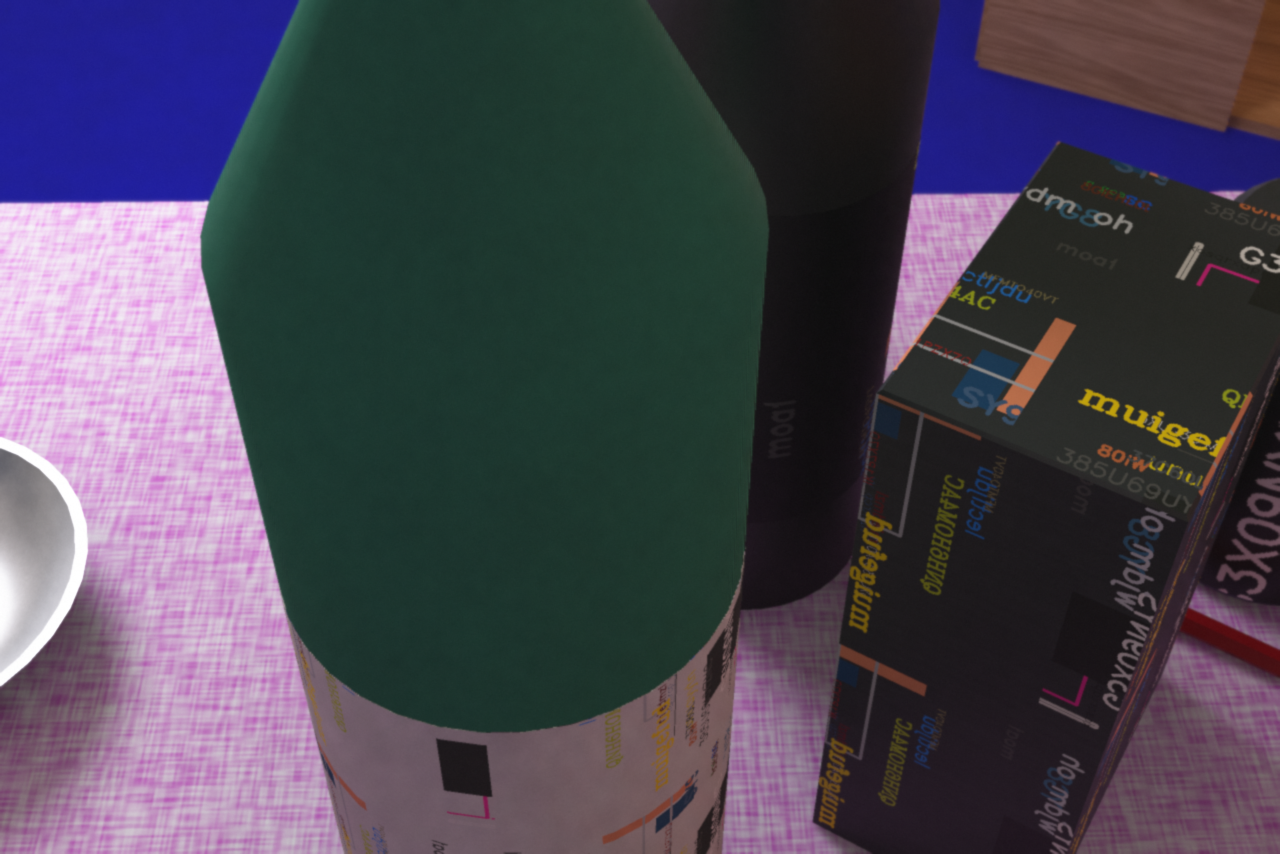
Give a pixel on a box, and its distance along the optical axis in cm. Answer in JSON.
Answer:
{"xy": [1044, 508], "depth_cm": 32.9}

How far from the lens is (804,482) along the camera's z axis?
0.465 meters

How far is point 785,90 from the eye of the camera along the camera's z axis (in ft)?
1.206

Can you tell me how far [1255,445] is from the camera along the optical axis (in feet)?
1.510

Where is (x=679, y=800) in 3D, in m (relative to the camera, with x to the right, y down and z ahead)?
(0.008, 0.073, 0.333)

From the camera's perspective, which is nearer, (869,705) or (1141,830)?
(869,705)

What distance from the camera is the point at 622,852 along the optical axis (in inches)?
13.01

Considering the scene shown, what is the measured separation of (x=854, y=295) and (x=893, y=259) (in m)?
0.016

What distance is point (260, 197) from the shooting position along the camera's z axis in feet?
0.785

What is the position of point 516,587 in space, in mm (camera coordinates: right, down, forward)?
(-19, 25, 262)

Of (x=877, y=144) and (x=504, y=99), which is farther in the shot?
(x=877, y=144)

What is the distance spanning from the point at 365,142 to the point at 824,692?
295 millimetres

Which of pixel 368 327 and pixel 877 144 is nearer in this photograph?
pixel 368 327

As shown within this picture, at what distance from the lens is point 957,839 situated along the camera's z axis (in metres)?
0.420

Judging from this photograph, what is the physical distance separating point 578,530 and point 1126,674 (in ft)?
0.482

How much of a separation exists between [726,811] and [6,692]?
207mm

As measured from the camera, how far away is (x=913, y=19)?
1.231ft

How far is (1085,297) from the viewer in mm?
352
